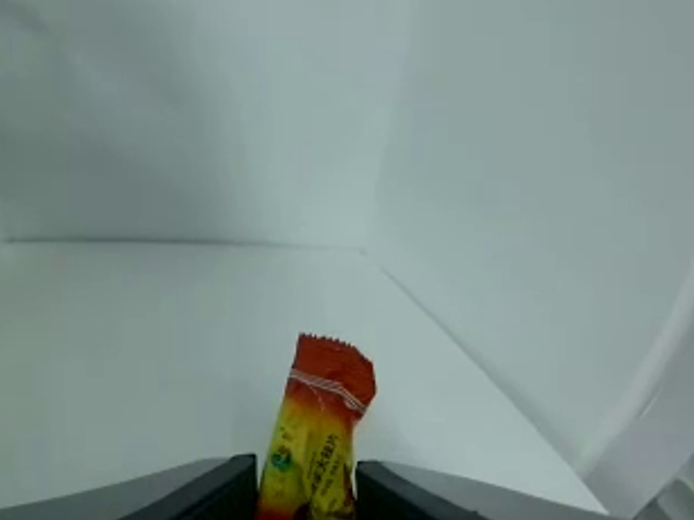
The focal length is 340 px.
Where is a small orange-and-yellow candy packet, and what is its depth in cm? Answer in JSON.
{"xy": [315, 480], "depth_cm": 10.3}
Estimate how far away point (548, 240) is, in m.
0.178
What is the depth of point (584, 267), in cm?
15.9
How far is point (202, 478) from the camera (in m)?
0.087
